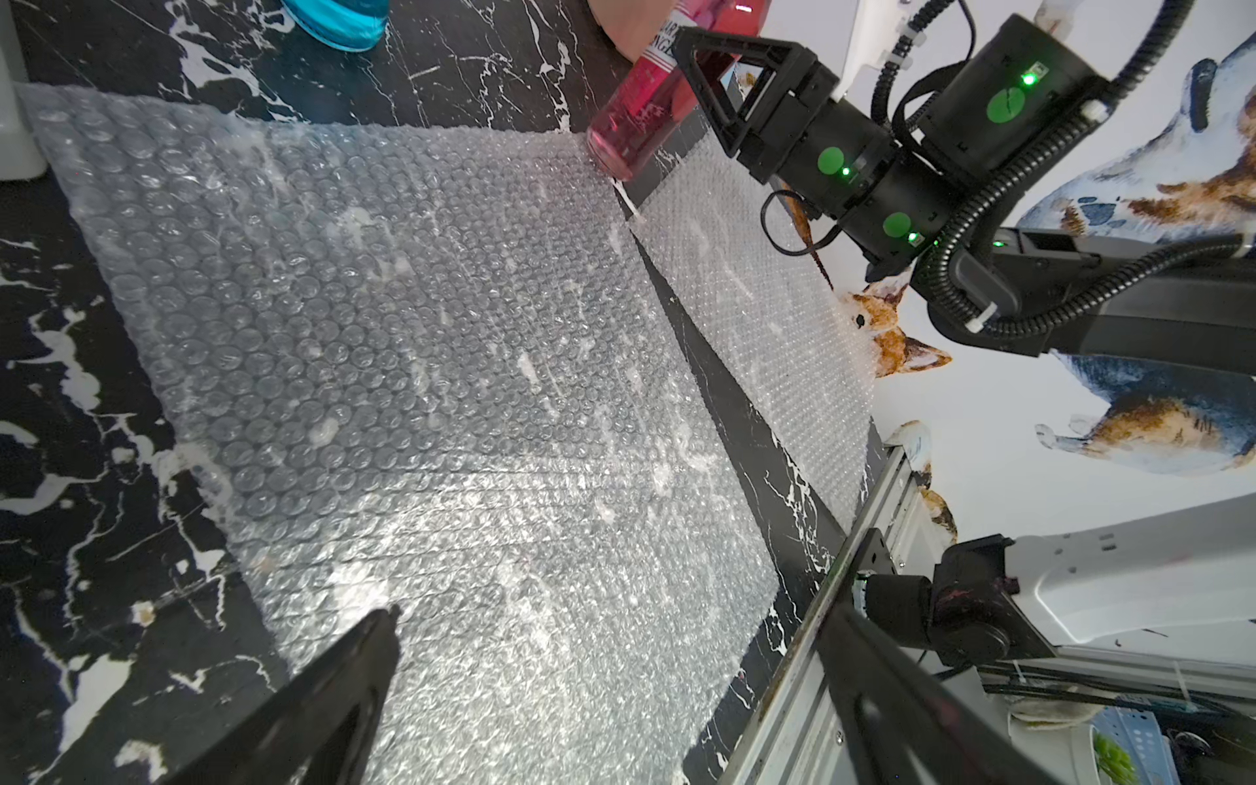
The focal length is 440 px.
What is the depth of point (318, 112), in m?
0.230
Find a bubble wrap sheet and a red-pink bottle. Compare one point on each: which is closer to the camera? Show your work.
Bubble wrap sheet: at (386, 298), depth ≈ 22.9 cm
Red-pink bottle: at (651, 102), depth ≈ 32.5 cm
Comparison: 22.9 < 32.5
Answer: bubble wrap sheet
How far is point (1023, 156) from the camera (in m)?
0.227
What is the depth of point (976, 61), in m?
0.228
